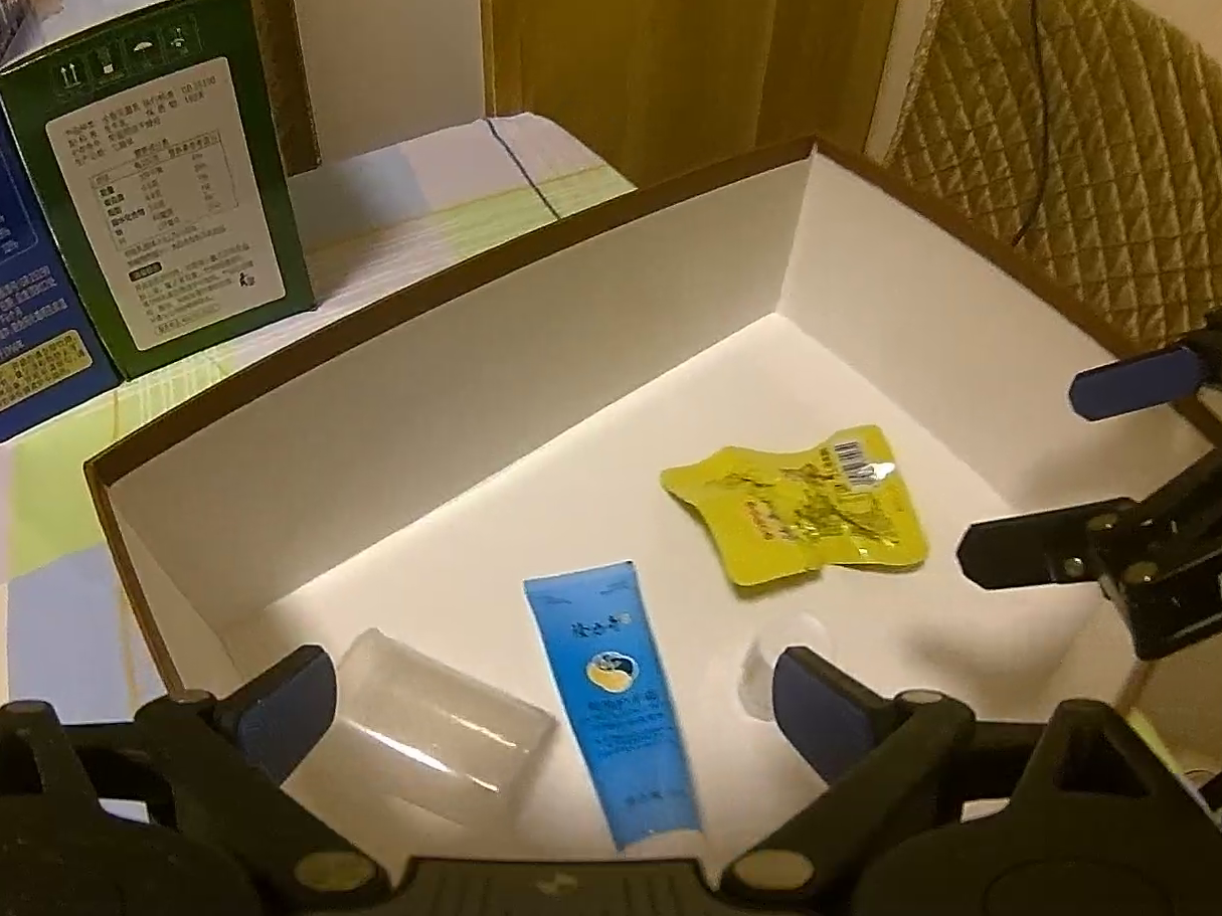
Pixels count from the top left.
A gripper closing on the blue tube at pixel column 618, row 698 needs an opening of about 38 mm.
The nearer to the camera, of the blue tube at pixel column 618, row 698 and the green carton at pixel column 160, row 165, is the blue tube.
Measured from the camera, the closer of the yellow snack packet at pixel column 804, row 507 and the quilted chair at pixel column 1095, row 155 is the yellow snack packet.
